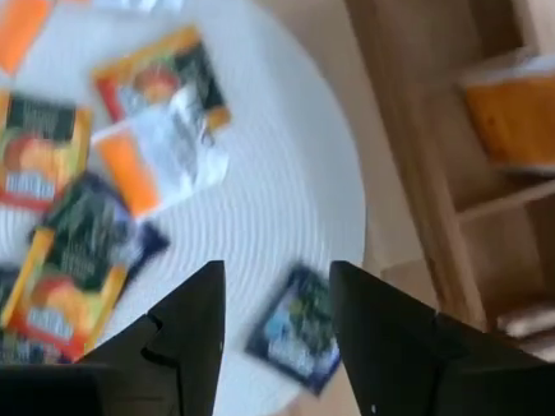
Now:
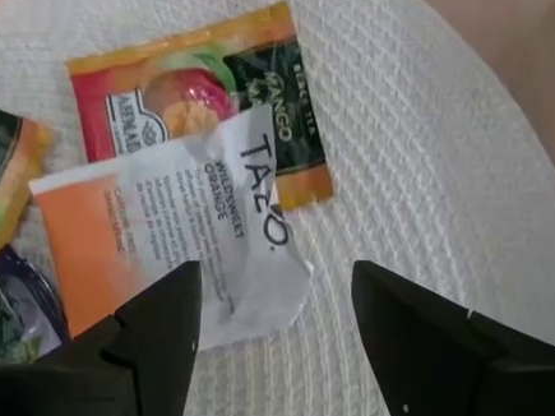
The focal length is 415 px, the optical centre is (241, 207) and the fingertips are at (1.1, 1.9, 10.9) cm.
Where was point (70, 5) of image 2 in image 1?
[78, 37]
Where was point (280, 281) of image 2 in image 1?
[213, 164]
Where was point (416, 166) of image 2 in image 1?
[271, 105]
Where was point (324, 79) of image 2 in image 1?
[220, 61]
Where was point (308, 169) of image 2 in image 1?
[217, 108]
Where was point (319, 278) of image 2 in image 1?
[231, 160]
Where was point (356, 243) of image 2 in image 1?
[247, 144]
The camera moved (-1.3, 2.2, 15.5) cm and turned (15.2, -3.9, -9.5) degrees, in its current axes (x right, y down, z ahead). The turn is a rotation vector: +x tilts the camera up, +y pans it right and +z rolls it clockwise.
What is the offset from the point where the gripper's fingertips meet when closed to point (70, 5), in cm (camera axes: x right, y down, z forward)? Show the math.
Same point in image 1: (78, 37)
Lens distortion: small
Corrected for the turn = (78, 37) rotated by (-15.2, 3.9, 9.5) degrees = (139, 138)
Disparity in y = 138 - 5 = 133 px
Pixels from centre = 138 - 207 = -69 px
Depth = (focal length * move down - pixels from centre * move ahead) / disparity = (415 * 2.2 - (-69) * 15.5) / 133 = (913 - (-1069.5)) / 133 = 1982.5 / 133 = 14.9 cm
Right of the camera = (x - centre x) * depth / focal length = (70 - 241) * 14.9 / 415 = -6.1 cm
Down from the camera = (y - centre y) * depth / focal length = (5 - 207) * 14.9 / 415 = -7.3 cm
Offset = (right, down, depth) - fingertips = (-6.1, -7.3, 14.9) - (1.1, 1.9, 10.9) = (-7.2, -9.2, 4.0) cm
Would the fingertips close on that exact spot? no
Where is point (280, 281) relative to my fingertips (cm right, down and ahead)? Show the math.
Same point in image 1: (213, 164)
Lens distortion: too large to triangulate
Depth ~ 12.6 cm
Right of the camera = (x - centre x) * depth / focal length = (280 - 241) * 12.6 / 415 = 1.2 cm
Down from the camera = (y - centre y) * depth / focal length = (281 - 207) * 12.6 / 415 = 2.2 cm
Offset = (right, down, depth) - fingertips = (1.2, 2.2, 12.6) - (1.1, 1.9, 10.9) = (0.1, 0.3, 1.7) cm
Would the fingertips close on that exact spot? maybe
